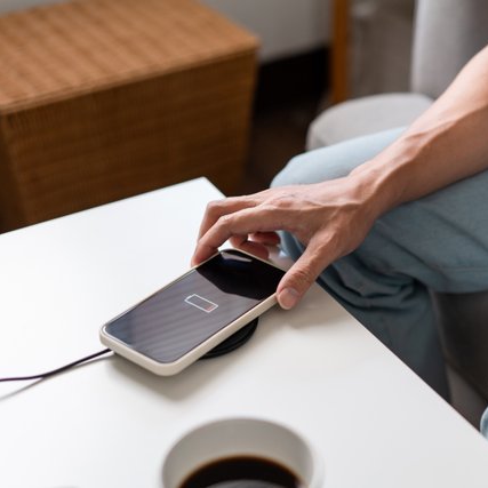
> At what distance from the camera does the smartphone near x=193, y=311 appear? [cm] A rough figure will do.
92 centimetres
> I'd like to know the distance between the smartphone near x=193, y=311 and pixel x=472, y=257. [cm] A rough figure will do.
26 centimetres
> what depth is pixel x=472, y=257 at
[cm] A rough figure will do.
108 centimetres
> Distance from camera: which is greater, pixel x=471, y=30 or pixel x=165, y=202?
Pixel x=471, y=30
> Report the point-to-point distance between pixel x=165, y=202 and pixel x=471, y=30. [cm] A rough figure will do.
46 centimetres
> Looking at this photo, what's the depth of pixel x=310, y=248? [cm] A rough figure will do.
97 centimetres
